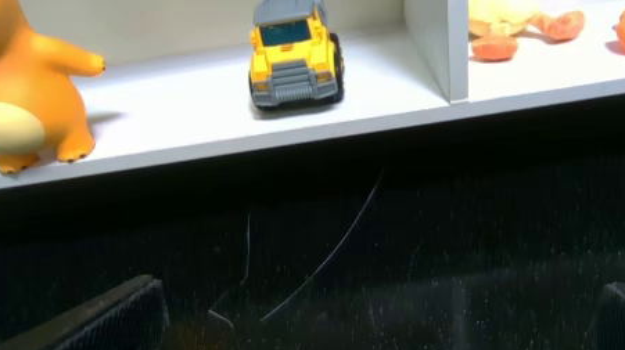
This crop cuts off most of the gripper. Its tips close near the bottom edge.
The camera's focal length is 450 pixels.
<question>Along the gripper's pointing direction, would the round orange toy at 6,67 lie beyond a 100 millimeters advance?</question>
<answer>yes</answer>
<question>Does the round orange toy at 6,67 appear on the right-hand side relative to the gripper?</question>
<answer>no</answer>
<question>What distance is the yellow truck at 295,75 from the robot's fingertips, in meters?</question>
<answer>roughly 0.221 meters</answer>
